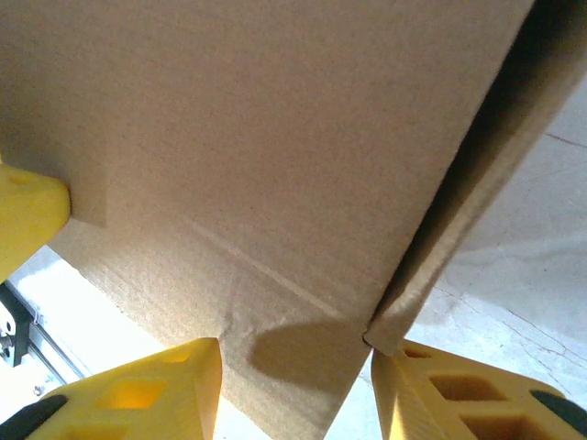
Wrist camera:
From the viewpoint of this photo, point (x=470, y=278) is 0.11 meters away.
The range from the camera to point (x=438, y=368) is 0.07 meters.
The depth of point (x=234, y=210) is 0.08 meters.
